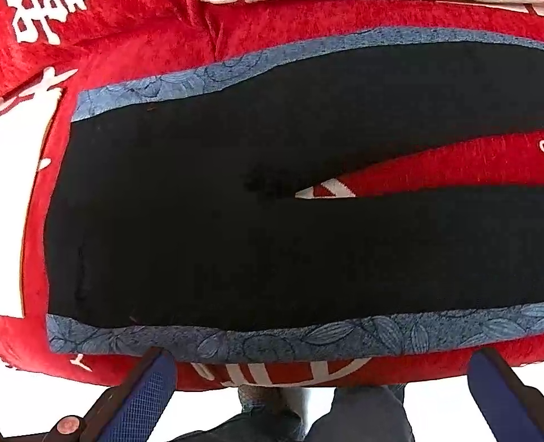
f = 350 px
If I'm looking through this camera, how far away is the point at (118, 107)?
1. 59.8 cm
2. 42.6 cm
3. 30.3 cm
2. 42.6 cm
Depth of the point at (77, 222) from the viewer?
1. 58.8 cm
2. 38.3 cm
2. 38.3 cm
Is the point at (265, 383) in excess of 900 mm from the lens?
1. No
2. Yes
1. No
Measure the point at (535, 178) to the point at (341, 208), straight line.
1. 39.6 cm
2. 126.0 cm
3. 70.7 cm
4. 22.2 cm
4. 22.2 cm
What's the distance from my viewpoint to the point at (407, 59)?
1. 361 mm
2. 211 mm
1. 361 mm
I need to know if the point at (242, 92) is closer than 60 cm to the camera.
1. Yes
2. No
1. Yes
